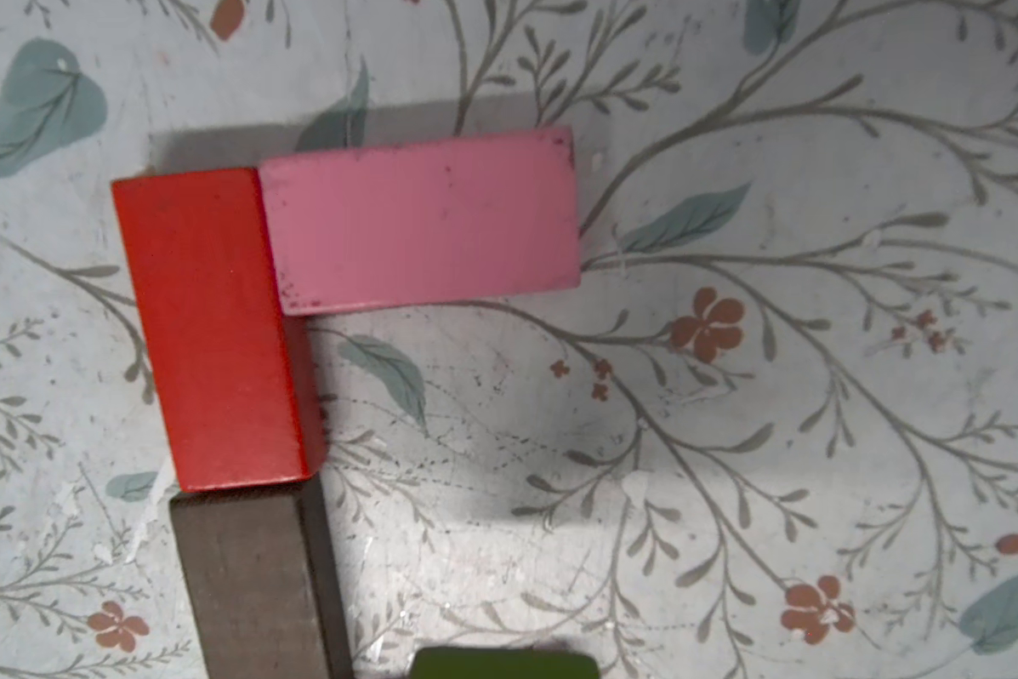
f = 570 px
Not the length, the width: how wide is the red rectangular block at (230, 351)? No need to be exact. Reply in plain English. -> The estimated width of the red rectangular block at (230, 351) is 29 mm.
